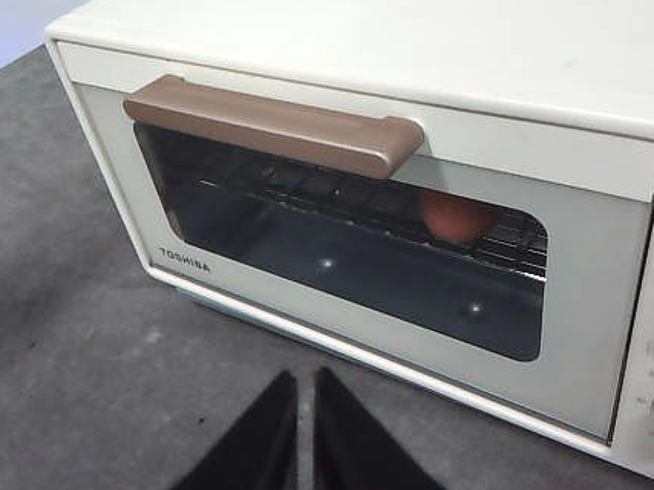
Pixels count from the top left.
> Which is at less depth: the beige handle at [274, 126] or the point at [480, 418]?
The beige handle at [274, 126].
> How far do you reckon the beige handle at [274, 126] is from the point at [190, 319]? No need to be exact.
Roughly 0.23 m.
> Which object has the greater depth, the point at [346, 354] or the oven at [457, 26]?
The point at [346, 354].
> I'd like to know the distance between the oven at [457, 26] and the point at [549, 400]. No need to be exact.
Roughly 0.17 m.
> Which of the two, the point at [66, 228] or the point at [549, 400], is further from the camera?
The point at [66, 228].
